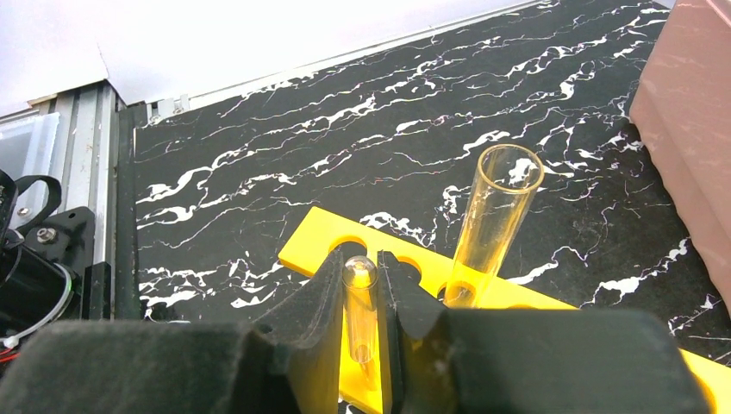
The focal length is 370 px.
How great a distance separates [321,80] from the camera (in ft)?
1.513

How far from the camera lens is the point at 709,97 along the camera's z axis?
0.255 metres

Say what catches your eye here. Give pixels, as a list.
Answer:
- glass tube (359,297)

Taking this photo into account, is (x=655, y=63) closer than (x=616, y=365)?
No

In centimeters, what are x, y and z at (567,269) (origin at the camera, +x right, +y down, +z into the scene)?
(15.4, 4.5, 28.5)

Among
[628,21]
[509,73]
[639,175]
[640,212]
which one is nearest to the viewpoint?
[640,212]

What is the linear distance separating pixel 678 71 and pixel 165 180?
464 mm

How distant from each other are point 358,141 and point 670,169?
0.277m

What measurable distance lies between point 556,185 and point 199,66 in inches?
18.97

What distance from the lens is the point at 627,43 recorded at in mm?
458

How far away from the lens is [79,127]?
450 millimetres

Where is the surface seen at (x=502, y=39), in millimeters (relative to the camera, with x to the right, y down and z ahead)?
(179, -224, 484)

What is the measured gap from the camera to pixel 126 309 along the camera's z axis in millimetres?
297

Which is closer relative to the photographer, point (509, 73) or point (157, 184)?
point (157, 184)

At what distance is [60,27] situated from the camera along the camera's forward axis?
1.411 feet

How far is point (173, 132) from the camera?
0.425 metres

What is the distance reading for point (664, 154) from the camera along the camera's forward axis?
31.6 centimetres

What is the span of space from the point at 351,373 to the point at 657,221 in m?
0.275
